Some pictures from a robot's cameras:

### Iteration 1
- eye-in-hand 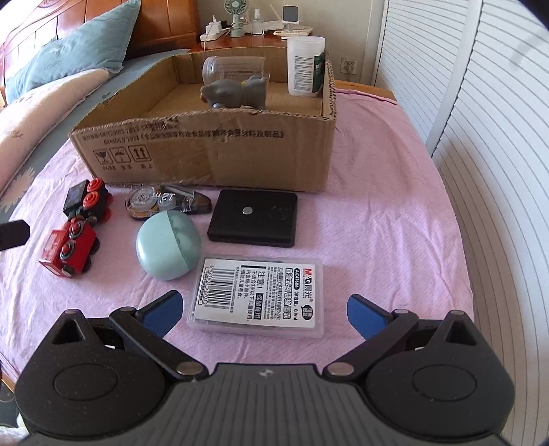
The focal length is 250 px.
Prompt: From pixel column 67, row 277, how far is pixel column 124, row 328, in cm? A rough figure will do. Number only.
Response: 18


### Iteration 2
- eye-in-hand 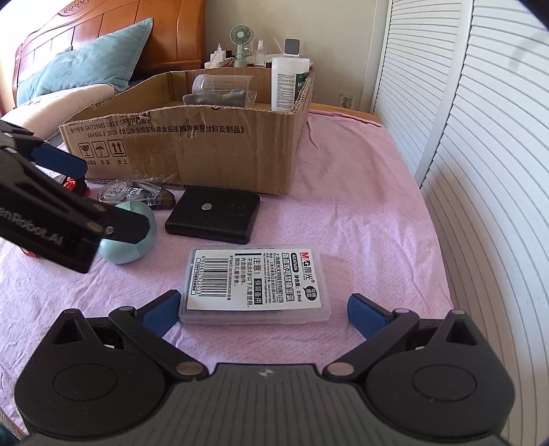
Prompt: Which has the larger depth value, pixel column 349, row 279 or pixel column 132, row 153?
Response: pixel column 132, row 153

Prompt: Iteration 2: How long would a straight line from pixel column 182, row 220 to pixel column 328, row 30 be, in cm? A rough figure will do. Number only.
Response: 127

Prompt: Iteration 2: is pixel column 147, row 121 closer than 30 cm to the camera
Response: yep


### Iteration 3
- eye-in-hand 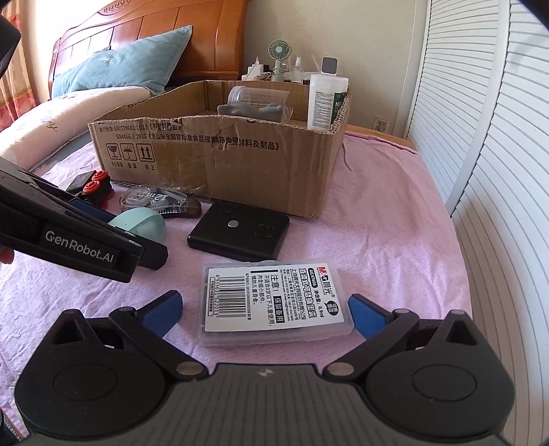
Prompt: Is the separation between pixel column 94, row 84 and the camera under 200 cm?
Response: yep

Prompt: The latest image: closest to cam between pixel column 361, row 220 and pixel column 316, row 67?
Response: pixel column 361, row 220


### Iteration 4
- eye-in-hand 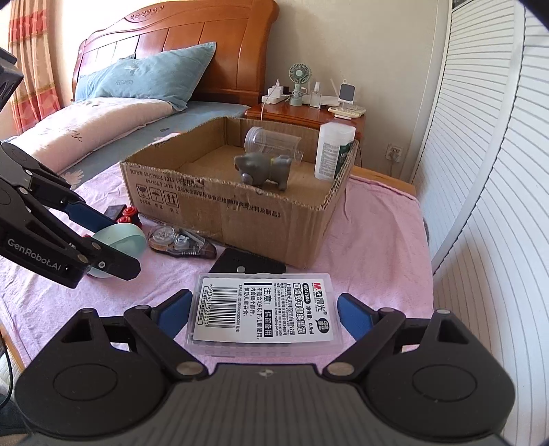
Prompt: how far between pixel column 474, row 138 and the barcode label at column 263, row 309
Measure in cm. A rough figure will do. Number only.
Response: 77

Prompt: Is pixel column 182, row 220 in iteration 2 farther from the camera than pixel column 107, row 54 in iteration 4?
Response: nope

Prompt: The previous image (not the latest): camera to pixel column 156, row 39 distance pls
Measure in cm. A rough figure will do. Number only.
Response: 85

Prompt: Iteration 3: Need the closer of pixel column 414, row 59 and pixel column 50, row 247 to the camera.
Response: pixel column 50, row 247

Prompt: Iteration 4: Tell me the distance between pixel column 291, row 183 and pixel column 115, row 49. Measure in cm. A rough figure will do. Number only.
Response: 184

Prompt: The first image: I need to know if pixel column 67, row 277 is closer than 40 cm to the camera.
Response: yep

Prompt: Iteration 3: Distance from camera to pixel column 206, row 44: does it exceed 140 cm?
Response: nope

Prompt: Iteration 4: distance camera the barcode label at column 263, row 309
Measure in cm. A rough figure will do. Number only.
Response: 13

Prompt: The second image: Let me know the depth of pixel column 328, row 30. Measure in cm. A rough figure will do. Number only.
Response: 91

